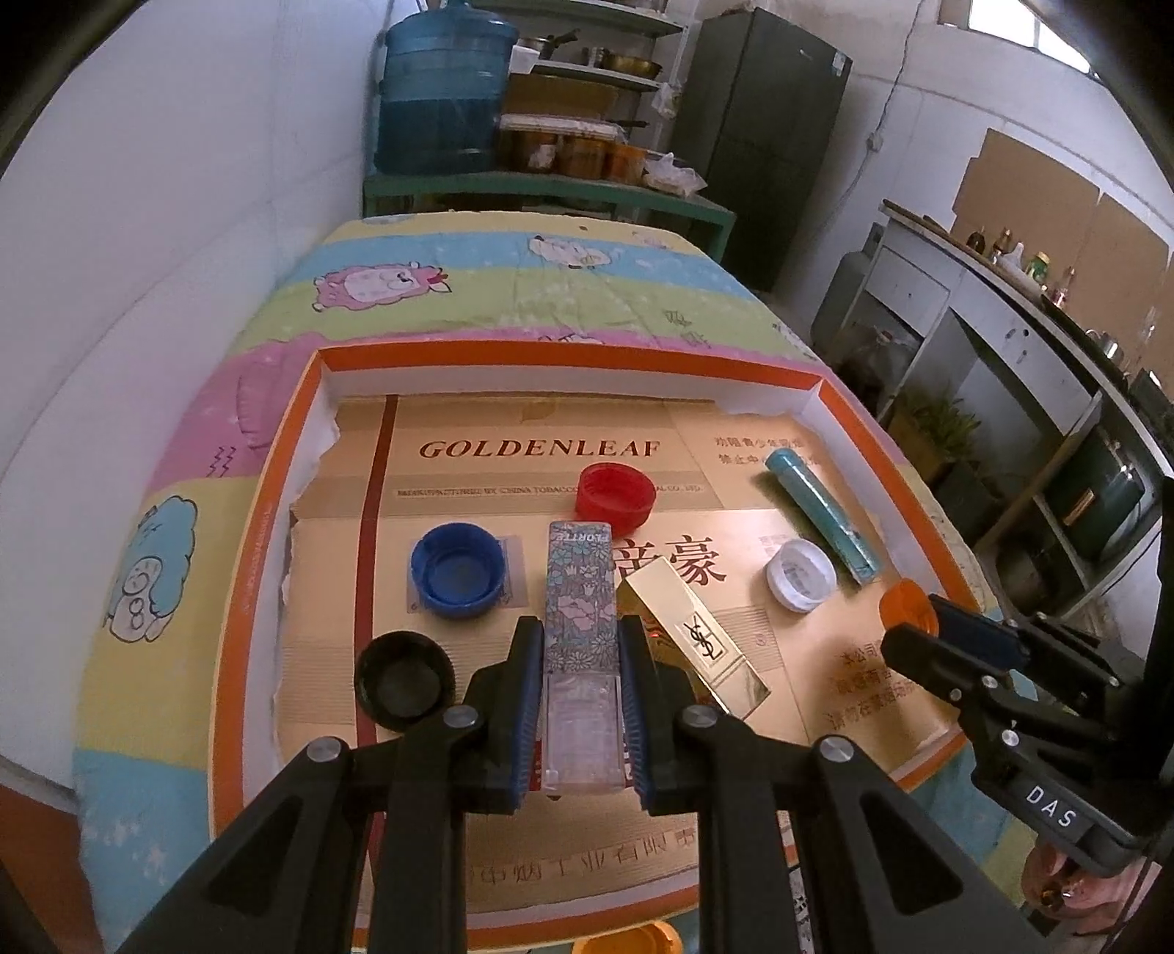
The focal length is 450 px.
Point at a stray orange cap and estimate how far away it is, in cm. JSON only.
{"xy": [902, 604], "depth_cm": 14.0}
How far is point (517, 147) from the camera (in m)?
0.705
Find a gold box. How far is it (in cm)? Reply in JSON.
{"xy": [687, 637], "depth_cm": 13.4}
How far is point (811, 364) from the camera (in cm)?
34.9
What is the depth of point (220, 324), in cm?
22.5
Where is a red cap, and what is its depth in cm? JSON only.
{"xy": [617, 494], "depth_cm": 17.7}
